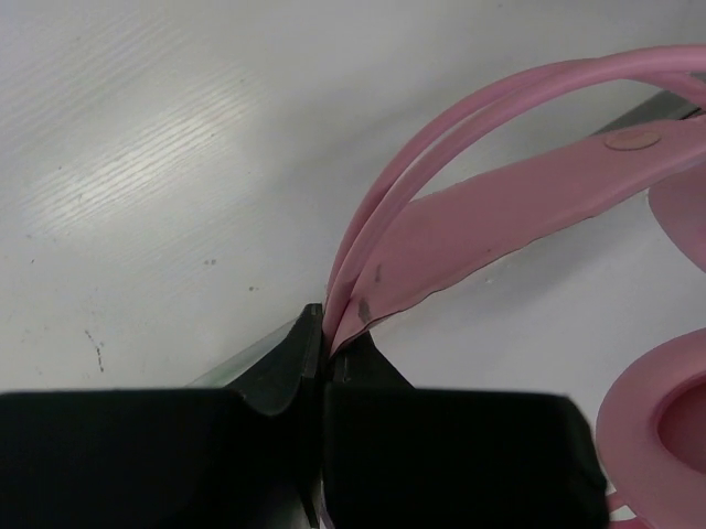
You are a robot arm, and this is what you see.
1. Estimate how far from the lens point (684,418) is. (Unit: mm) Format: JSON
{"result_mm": 160}
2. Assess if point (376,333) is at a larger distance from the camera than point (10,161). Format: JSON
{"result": true}
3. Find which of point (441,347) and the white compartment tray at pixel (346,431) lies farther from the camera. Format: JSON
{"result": null}
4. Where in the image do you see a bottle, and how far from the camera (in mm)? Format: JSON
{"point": null, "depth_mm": null}
